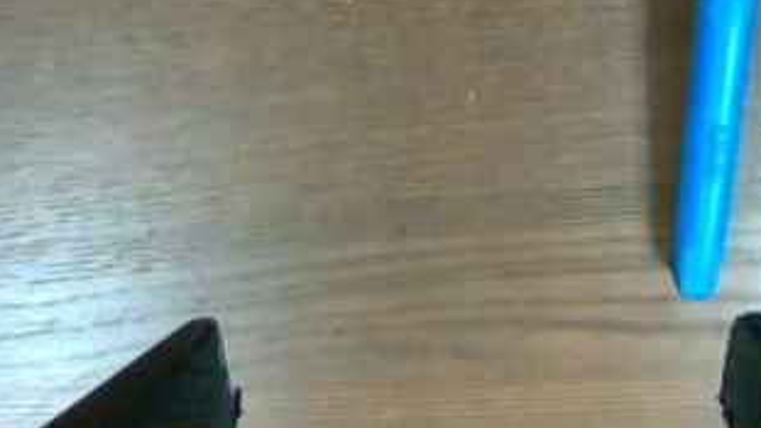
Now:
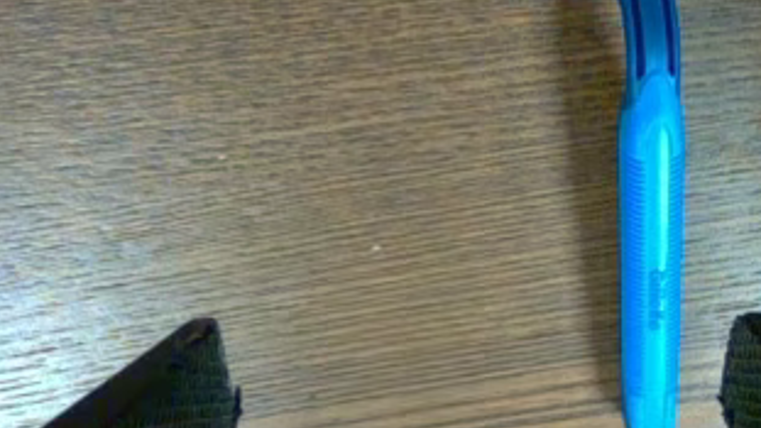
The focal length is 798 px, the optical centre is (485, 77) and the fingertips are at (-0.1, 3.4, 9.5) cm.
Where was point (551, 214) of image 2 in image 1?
[627, 76]
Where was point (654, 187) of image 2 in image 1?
[724, 51]
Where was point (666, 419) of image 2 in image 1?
[713, 270]
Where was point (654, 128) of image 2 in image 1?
out of view
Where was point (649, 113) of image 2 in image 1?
out of view
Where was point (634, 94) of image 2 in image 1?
out of view
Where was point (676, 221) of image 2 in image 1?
[740, 88]
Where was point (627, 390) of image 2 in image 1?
[678, 242]
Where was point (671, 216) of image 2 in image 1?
[736, 81]
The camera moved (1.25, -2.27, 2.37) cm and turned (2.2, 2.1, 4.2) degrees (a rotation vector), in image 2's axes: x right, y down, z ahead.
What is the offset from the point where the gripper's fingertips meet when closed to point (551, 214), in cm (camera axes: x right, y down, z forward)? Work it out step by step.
In image 1: (627, 76)
Lens distortion: small
Without the rotation = (627, 76) rotated by (-2.2, -2.1, -4.2) degrees = (598, 97)
Parallax in y = 97 - 214 = -117 px
Pixels from centre = 97 - 77 = 20 px
Depth = (focal length * move down - pixels from centre * move ahead) / parallax = (798 * (-2.27) - 20 * 2.37) / (-117) = (-1811.46 - 47.4) / (-117) = -1858.86 / (-117) = 15.9 cm
Right of the camera = (x - centre x) * depth / focal length = (551 - 485) * 15.9 / 798 = 1.3 cm
Down from the camera = (y - centre y) * depth / focal length = (214 - 77) * 15.9 / 798 = 2.7 cm
From the fingertips = (right, down, depth) - fingertips = (1.3, 2.7, 15.9) - (-0.1, 3.4, 9.5) = (1.4, -0.7, 6.4) cm
Between the fingers? no
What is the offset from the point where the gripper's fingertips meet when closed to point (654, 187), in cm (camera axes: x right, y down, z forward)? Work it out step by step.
In image 1: (724, 51)
Lens distortion: small
Without the rotation = (724, 51) rotated by (-2.2, -2.1, -4.2) degrees = (691, 66)
Parallax in y = 66 - 187 = -121 px
Pixels from centre = 66 - 77 = -11 px
Depth = (focal length * move down - pixels from centre * move ahead) / parallax = (798 * (-2.27) - (-11) * 2.37) / (-121) = (-1811.46 - (-26.07)) / (-121) = -1785.39 / (-121) = 14.8 cm
Right of the camera = (x - centre x) * depth / focal length = (654 - 485) * 14.8 / 798 = 3.1 cm
Down from the camera = (y - centre y) * depth / focal length = (187 - 77) * 14.8 / 798 = 2.0 cm
From the fingertips = (right, down, depth) - fingertips = (3.1, 2.0, 14.8) - (-0.1, 3.4, 9.5) = (3.2, -1.4, 5.3) cm
Between the fingers? no
